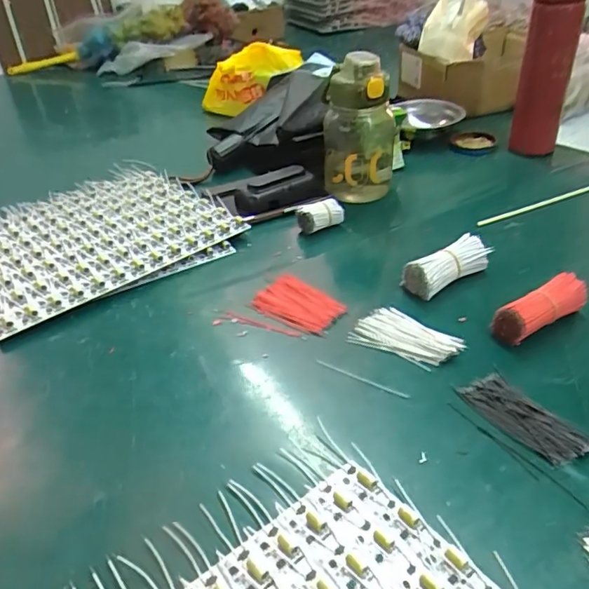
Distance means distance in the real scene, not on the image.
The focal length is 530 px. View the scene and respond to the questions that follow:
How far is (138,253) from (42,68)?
0.903 m

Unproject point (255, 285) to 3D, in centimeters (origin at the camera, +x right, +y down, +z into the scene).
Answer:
(-3.9, -0.9, 53.1)

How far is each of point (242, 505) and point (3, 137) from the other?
126.4 cm

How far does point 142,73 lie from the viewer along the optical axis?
112.7 cm

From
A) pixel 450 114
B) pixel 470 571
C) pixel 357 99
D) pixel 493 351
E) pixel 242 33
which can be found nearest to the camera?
pixel 470 571

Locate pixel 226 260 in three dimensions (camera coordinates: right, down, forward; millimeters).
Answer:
(-76, -38, 588)

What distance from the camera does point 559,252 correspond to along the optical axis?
1.772 feet

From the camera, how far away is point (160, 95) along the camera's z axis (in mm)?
1125

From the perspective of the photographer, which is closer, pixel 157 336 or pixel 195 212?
pixel 157 336

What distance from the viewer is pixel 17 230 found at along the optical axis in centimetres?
62.8

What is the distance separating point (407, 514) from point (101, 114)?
1.175m

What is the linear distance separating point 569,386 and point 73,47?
1.224m

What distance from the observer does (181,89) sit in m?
1.097

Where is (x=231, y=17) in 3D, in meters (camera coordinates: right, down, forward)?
(-0.129, -0.571, 1.088)

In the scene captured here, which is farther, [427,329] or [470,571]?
[427,329]

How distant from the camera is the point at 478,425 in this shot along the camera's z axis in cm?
38.0

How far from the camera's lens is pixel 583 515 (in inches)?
12.70

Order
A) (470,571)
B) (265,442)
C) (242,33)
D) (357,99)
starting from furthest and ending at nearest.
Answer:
(242,33) > (357,99) > (265,442) > (470,571)

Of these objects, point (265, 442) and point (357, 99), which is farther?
point (357, 99)

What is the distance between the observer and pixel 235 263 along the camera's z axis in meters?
0.586

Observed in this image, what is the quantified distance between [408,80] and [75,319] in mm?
673

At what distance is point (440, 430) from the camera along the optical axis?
38.0cm
